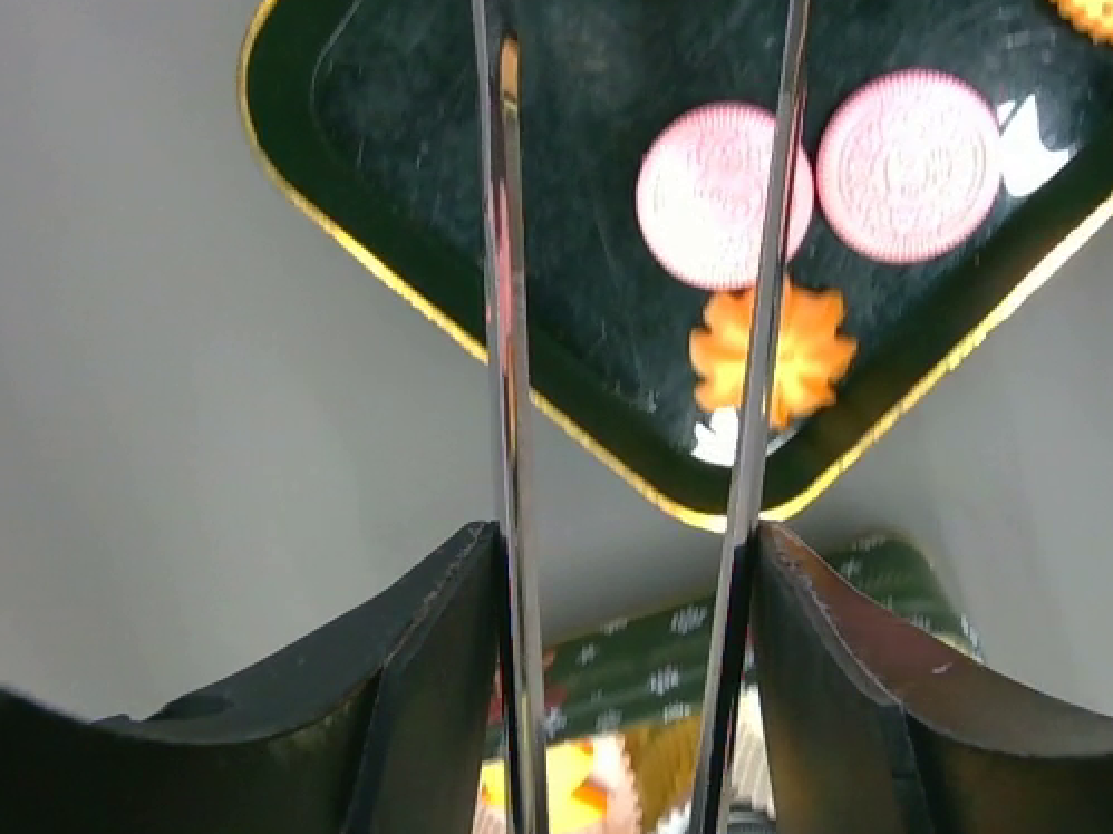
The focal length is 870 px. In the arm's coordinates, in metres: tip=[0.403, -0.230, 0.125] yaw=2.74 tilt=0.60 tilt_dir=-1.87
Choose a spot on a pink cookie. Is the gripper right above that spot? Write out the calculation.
Pink cookie: at (701, 197)
Where the gripper would land: (651, 402)
Offset right in the image ≈ 0.013 m
Offset up in the image ≈ 0.057 m
Image right, in the arm's axes = (cos(yaw), sin(yaw)) = (cos(2.74), sin(2.74)) = (-0.920, 0.391)
Image up, in the arm's axes = (-sin(yaw), cos(yaw)) = (-0.391, -0.920)
Move = offset right × image right + offset up × image up = 0.013 × (-0.920, 0.391) + 0.057 × (-0.391, -0.920) = (-0.034, -0.047) m
Goal = tip + move = (0.403, -0.230) + (-0.034, -0.047) = (0.369, -0.277) m
Length of the move = √((-0.034)² + (-0.047)²) = 0.058 m
Lined up (within 0.02 m)? 0.058 ≥ 0.02, so no
